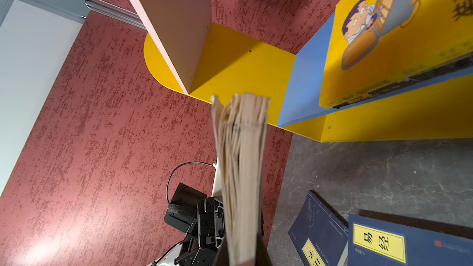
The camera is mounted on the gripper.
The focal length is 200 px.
Operator: Write the position of the yellow label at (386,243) relative to the camera as x, y, z, in centimetres, using the axes x forward, y left, z up.
Robot: [28.1, -21.2, -14.7]
